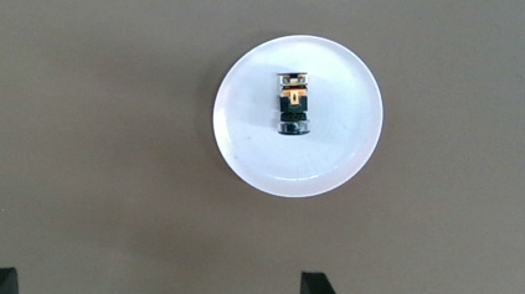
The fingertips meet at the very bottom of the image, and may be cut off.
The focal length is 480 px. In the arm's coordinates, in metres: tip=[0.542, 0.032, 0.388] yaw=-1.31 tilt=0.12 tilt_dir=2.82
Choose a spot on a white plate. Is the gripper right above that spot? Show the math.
White plate: at (312, 163)
Where the gripper would land: (205, 86)
Error right in the image ≈ 0.123 m
Error up in the image ≈ -0.089 m
Image right, in the arm's axes = (cos(yaw), sin(yaw)) = (cos(-1.31), sin(-1.31)) = (0.258, -0.966)
Image up, in the arm's axes = (-sin(yaw), cos(yaw)) = (0.966, 0.258)
Move = error right × image right + error up × image up = 0.123 × (0.258, -0.966) + (-0.089) × (0.966, 0.258) = (-0.054, -0.142) m
Goal = tip + move = (0.542, 0.032) + (-0.054, -0.142) = (0.488, -0.110) m
Length of the move = √((-0.054)² + (-0.142)²) = 0.152 m
Lined up (within 0.02 m)? 0.152 ≥ 0.02, so no
